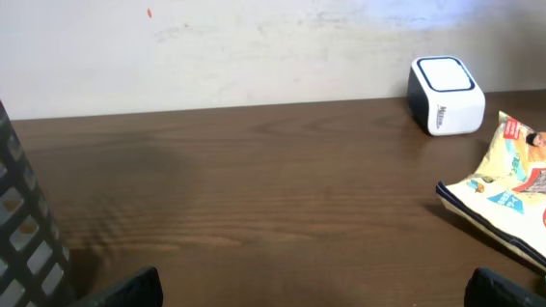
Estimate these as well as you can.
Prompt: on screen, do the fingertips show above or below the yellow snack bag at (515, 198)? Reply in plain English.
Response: In the shot, the fingertips are below the yellow snack bag at (515, 198).

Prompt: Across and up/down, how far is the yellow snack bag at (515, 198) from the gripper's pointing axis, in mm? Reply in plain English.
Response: You'd move 207 mm to the right and 87 mm down.

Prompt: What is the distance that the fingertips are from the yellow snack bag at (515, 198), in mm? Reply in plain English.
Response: Close to 301 mm.

